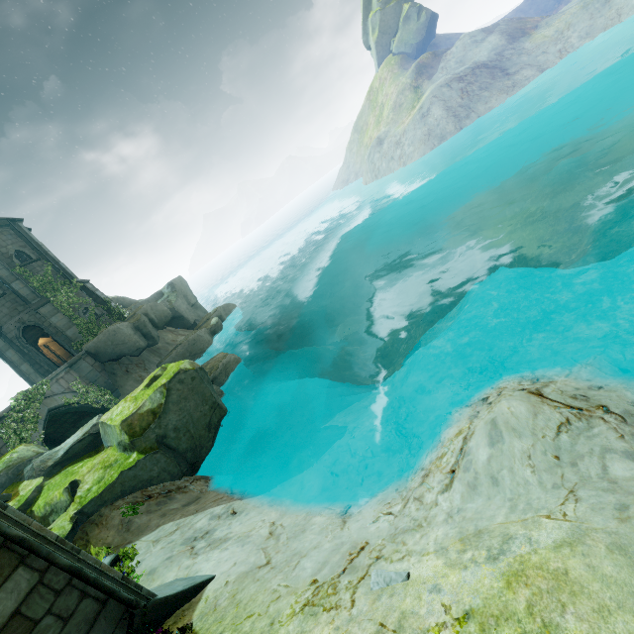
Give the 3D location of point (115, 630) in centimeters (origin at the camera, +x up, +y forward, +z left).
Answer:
(-401, 406, 258)

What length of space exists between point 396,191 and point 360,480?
3319 cm

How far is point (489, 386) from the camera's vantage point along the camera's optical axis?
617cm

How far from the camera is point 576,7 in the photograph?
28.5m

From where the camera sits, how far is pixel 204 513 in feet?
25.0

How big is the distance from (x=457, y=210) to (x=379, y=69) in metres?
40.8

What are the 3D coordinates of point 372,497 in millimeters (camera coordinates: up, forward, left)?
(-3304, 5793, -1023)

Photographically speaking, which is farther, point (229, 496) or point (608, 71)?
point (608, 71)

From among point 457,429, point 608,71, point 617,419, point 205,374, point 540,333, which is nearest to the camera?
point 617,419

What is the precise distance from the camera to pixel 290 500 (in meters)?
6.98

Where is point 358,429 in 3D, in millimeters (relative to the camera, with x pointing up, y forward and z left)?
(-2879, 8117, -1053)

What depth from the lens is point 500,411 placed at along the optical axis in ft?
15.0

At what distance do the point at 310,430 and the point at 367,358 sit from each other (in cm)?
1196

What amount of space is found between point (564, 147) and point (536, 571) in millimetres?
29255

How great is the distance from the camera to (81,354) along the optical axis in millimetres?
20125

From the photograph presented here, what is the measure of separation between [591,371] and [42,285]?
28.2 m

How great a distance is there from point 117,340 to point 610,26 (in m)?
44.7

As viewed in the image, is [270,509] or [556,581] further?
[270,509]

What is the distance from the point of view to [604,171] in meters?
17.9

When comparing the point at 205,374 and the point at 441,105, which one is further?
the point at 441,105

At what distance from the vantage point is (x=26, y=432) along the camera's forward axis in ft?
43.7

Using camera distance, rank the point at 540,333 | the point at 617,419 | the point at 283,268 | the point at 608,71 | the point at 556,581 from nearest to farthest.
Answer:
the point at 556,581 → the point at 617,419 → the point at 540,333 → the point at 608,71 → the point at 283,268

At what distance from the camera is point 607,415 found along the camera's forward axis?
4.20 meters
